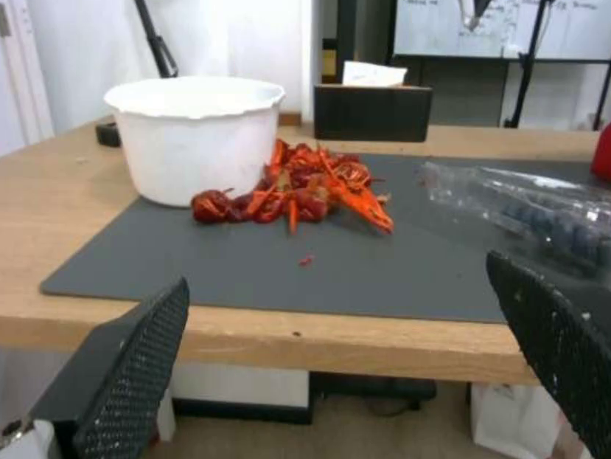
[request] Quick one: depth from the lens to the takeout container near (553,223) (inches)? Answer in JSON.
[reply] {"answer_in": 14}
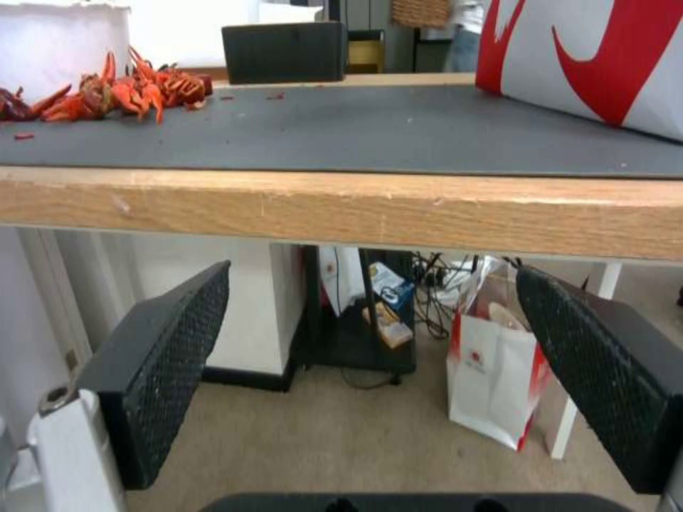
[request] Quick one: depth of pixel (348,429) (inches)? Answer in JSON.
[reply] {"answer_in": 41}
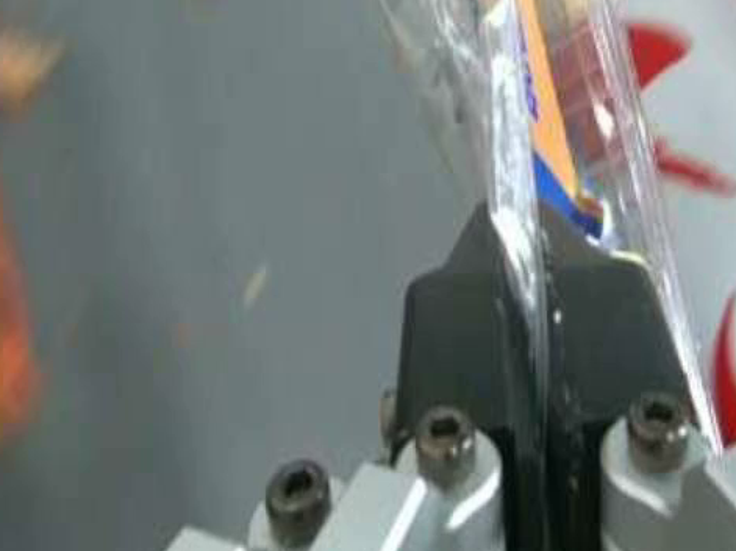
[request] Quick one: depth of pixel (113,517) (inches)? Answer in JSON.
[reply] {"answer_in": 8}
